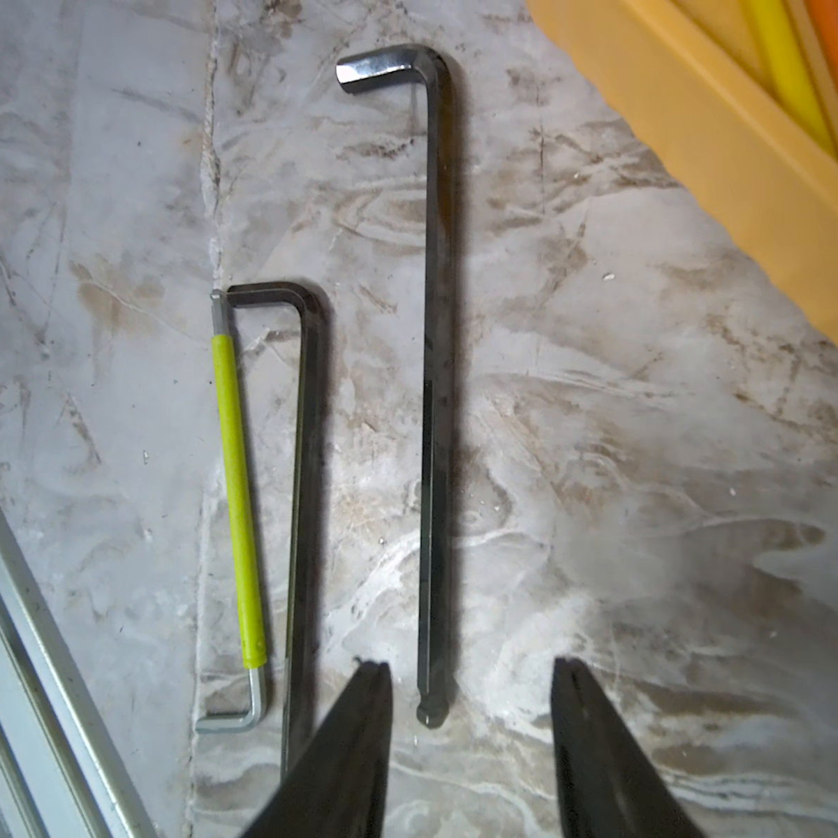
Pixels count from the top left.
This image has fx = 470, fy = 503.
**Question:** Is the shallow yellow-orange plastic storage box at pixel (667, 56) less than 190 millimetres from the gripper's fingertips?
A) Yes B) No
**Answer:** A

